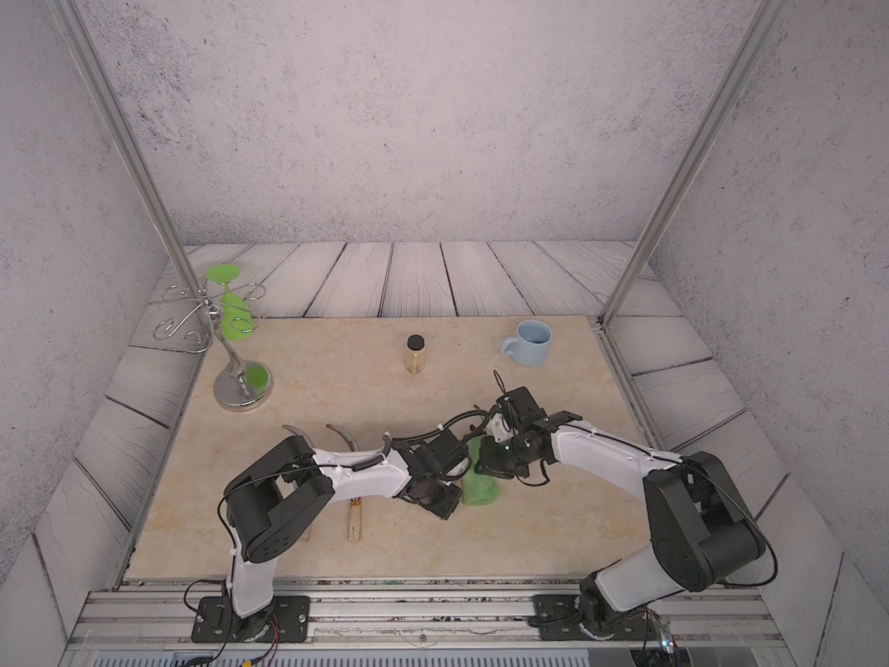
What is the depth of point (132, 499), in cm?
90.6
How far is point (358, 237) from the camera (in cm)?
107.2
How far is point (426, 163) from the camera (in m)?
0.930
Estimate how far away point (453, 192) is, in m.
0.985
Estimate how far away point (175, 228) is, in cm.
103.7
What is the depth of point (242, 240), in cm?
107.4
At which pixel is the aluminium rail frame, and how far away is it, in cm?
(458, 622), 75.8 cm
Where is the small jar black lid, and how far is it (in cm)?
(414, 349), 105.4 cm
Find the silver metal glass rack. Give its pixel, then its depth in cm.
(243, 386), 107.6 cm
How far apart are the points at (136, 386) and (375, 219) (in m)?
0.665
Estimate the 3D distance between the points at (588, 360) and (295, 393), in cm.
79.3
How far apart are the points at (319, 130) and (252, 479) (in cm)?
71.9
